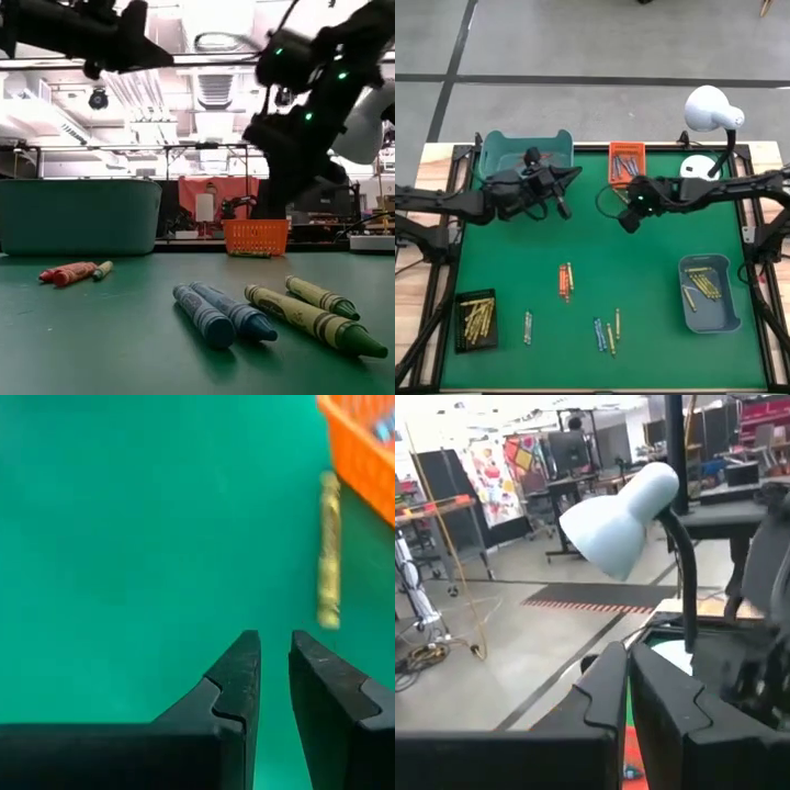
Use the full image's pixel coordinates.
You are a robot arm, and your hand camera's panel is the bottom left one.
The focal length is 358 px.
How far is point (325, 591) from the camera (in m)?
0.17
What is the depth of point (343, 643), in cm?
17.1
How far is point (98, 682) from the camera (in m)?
0.18
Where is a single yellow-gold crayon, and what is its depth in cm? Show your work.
Location: (328, 549)
Opposite edges: (328, 629), (331, 468)
Span in pixels = √((331 - 328)² + (629 - 468)²) = 161 px
Real span ≈ 8.7 cm
Distance = focal length × real span / span in pixels = 358 × 8.7 / 161 = 19.3 cm
